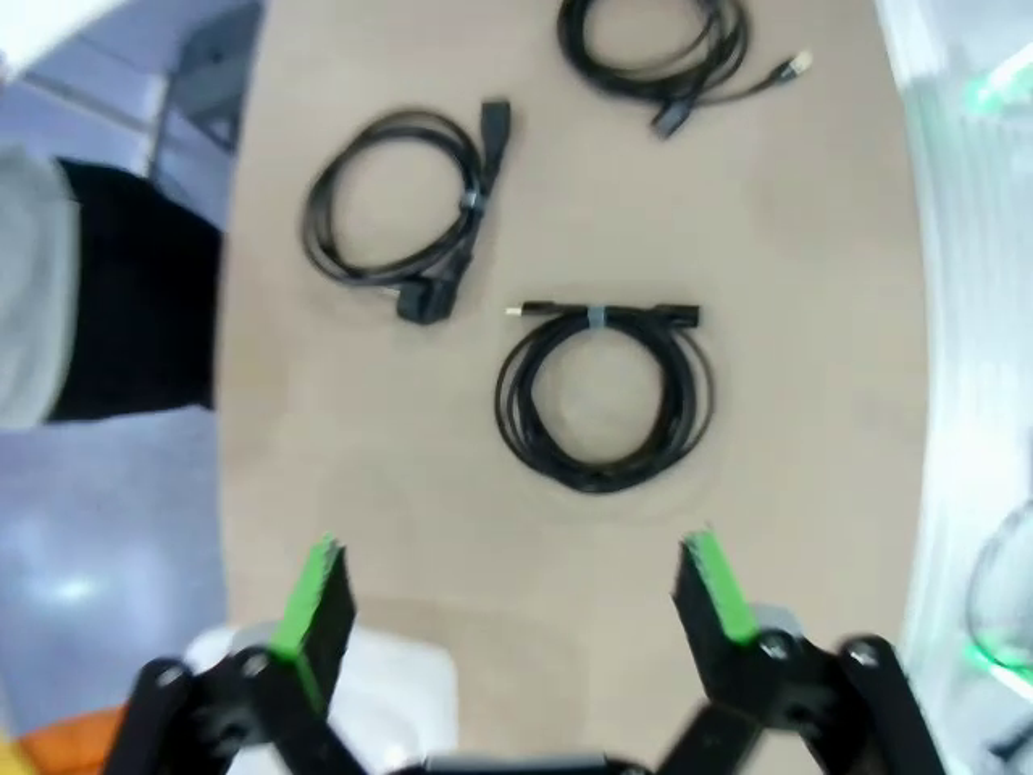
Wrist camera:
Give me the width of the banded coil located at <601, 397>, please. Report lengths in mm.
160

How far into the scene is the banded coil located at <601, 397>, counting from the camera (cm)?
42.3

